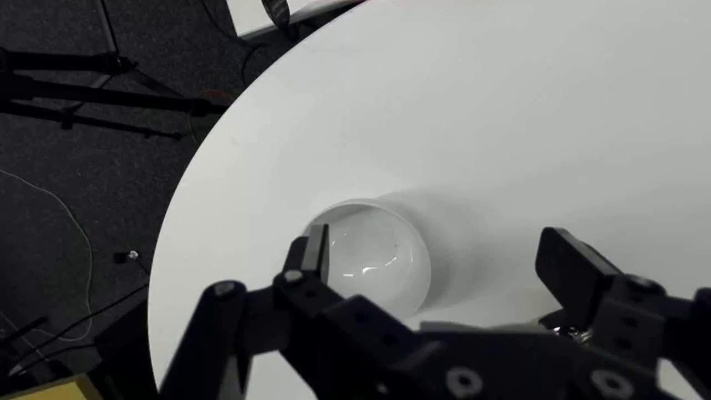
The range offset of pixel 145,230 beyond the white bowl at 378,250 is 1102 mm.
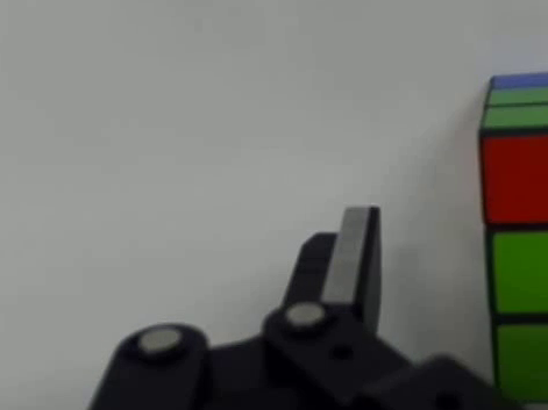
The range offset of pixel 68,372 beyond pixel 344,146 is 46 mm.
